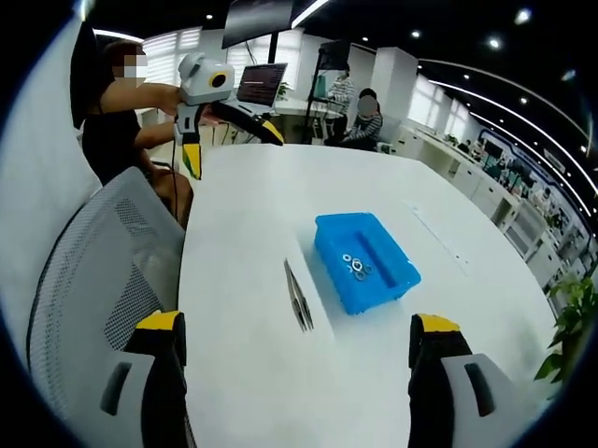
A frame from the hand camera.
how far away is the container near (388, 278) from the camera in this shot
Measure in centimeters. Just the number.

30.3

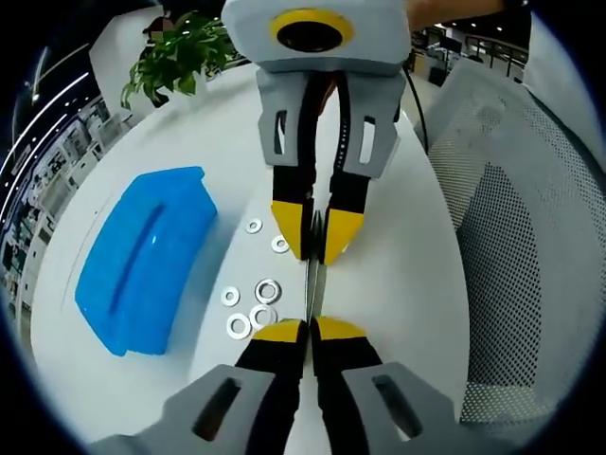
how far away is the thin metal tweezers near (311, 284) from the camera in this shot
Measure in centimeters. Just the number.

13.6

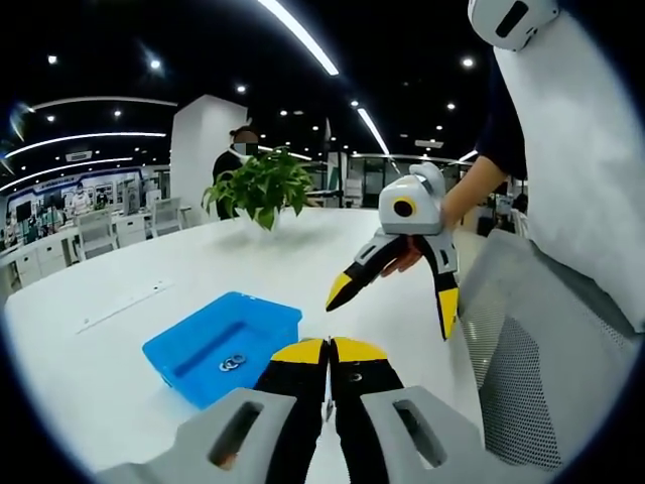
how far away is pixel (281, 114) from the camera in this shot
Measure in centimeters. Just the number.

388.8

